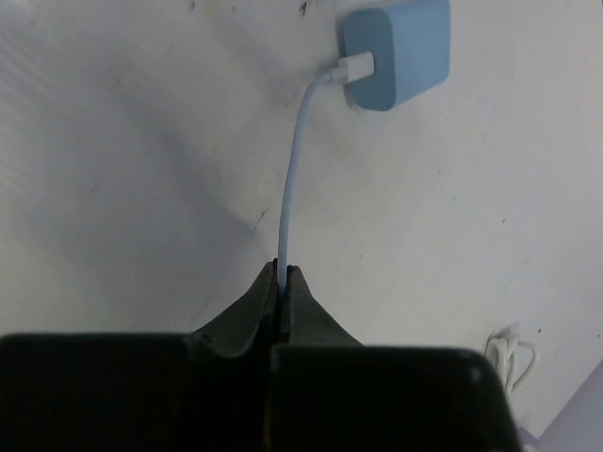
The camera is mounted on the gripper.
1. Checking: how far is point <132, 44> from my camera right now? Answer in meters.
0.133 m
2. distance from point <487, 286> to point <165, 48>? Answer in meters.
0.329 m
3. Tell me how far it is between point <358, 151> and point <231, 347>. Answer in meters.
0.155 m
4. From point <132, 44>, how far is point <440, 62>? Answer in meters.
0.134 m
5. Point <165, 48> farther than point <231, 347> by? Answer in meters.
0.068 m
